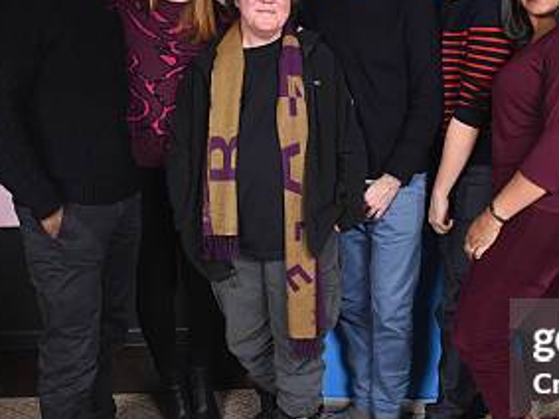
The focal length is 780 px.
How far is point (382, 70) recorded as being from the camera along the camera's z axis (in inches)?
88.9

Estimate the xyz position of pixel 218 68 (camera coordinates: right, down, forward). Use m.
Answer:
(-0.16, -0.38, 2.14)

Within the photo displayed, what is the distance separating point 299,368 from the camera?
89.4 inches

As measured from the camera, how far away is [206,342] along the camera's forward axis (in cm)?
280

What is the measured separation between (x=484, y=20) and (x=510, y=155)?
0.44 metres

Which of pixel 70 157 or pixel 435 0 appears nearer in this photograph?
pixel 70 157

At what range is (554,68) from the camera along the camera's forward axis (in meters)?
1.82

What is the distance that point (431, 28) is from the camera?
2.24 meters

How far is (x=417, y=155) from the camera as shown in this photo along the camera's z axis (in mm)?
2251

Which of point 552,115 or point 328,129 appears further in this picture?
point 328,129

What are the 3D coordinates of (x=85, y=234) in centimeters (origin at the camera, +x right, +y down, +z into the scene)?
(-47, 6, 202)

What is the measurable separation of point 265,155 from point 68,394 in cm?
78

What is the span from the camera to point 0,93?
6.15 feet

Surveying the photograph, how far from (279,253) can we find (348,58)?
609mm

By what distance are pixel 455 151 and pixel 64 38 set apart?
107 centimetres

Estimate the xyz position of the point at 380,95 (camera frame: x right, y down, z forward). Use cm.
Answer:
(30, -33, 227)

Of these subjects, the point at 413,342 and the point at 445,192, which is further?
the point at 413,342

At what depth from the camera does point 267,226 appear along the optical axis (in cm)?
216

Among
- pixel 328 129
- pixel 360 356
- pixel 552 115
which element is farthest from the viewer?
pixel 360 356

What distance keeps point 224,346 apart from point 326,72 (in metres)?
1.43

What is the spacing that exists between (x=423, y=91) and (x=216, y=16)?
2.17 feet

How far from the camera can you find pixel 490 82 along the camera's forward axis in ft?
7.07

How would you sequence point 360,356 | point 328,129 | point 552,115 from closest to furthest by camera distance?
1. point 552,115
2. point 328,129
3. point 360,356
